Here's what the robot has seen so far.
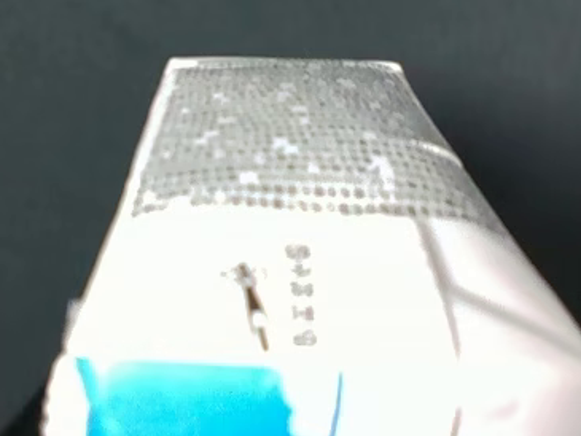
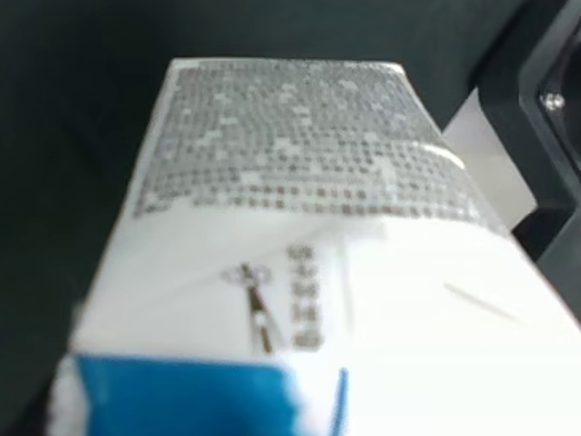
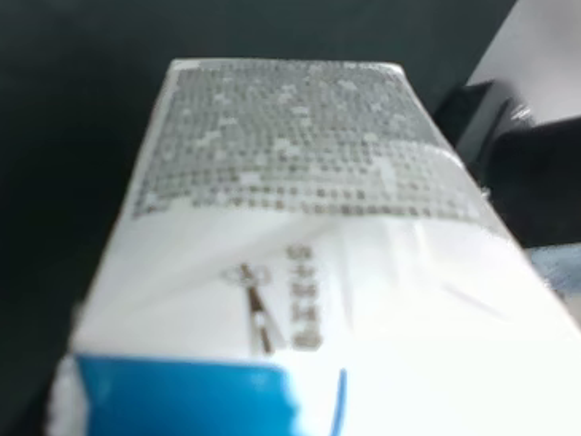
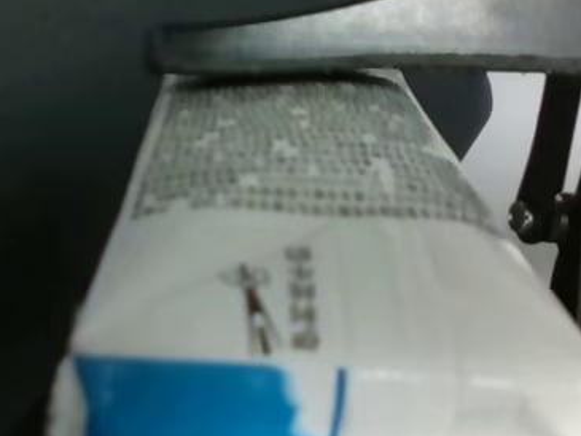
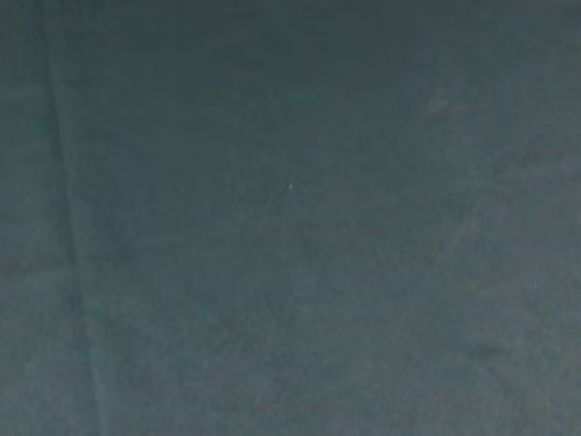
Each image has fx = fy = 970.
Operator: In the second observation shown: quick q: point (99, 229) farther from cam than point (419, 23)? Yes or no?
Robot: no
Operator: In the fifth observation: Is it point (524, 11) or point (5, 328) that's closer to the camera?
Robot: Comparing point (524, 11) with point (5, 328), the nearer to the camera is point (5, 328).
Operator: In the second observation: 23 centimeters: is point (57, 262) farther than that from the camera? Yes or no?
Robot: yes
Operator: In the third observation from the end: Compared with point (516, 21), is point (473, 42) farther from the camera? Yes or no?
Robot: no
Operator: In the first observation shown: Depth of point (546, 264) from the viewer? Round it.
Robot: Point (546, 264) lies at roughly 35 centimeters from the camera.
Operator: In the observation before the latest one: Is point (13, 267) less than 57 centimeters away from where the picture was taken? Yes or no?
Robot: yes
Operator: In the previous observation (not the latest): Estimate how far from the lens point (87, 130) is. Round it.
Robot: Point (87, 130) sits 43 centimeters from the camera.
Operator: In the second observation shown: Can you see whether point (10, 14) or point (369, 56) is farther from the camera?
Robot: As for point (10, 14) and point (369, 56), the farther away is point (369, 56).
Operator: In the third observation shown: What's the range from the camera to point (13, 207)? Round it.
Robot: Point (13, 207) lies at roughly 35 centimeters from the camera.
